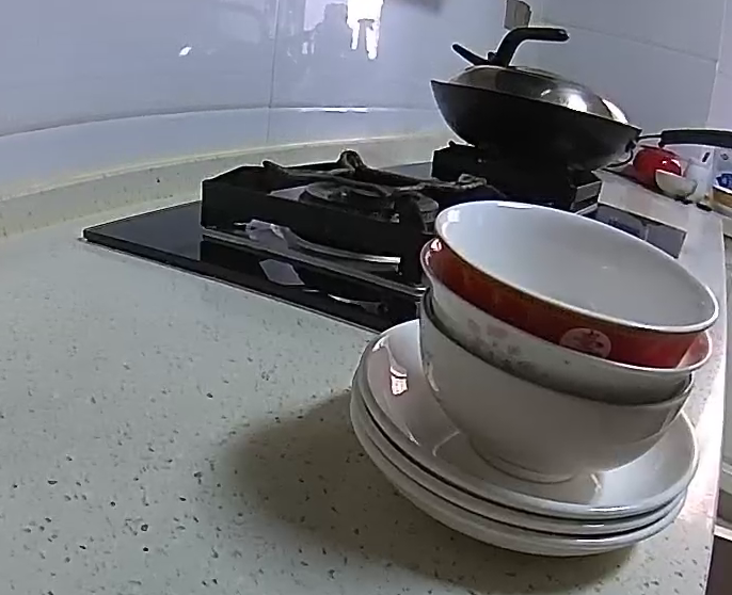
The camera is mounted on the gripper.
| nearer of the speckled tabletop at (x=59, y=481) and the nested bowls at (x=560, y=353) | the nested bowls |
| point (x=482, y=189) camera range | 58.1 centimetres |
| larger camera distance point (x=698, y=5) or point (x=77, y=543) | point (x=698, y=5) |
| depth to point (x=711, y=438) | 34.4 centimetres |
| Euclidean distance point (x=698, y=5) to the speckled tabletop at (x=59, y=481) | 183.4 centimetres |
